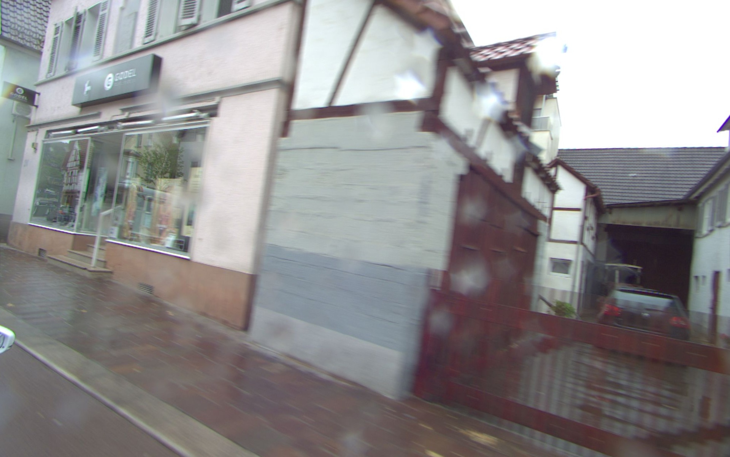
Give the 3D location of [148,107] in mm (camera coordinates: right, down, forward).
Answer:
(-4225, -2445, 7264)

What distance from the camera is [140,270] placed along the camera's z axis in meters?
6.79

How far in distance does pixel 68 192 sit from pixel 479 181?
40.7ft

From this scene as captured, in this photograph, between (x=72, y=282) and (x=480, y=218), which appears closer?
(x=480, y=218)

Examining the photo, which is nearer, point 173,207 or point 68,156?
point 173,207

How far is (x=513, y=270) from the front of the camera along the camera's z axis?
703cm

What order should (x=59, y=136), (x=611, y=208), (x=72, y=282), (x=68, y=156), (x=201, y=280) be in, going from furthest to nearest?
(x=611, y=208) > (x=68, y=156) > (x=59, y=136) > (x=72, y=282) > (x=201, y=280)

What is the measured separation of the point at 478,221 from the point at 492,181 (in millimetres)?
624

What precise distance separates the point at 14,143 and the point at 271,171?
13.6 meters

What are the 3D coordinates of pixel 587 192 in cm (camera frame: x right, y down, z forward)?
(817, -163, 1389)

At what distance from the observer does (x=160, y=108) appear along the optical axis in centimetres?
707

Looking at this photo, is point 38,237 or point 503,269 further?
point 38,237

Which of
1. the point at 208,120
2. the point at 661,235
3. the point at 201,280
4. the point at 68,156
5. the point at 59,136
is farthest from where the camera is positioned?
the point at 661,235

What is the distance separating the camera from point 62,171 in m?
10.5

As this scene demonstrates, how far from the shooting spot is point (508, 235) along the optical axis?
6.50m

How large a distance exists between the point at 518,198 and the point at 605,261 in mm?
16916

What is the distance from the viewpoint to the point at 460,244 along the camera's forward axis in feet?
15.7

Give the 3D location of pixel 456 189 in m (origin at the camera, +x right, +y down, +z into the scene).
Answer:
(1.07, -0.56, 4.46)

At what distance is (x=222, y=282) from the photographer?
18.2 ft

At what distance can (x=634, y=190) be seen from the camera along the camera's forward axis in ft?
70.9

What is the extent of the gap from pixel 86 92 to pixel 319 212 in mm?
7744

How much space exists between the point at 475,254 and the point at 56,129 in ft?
36.2

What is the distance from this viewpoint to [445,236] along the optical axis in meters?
4.27
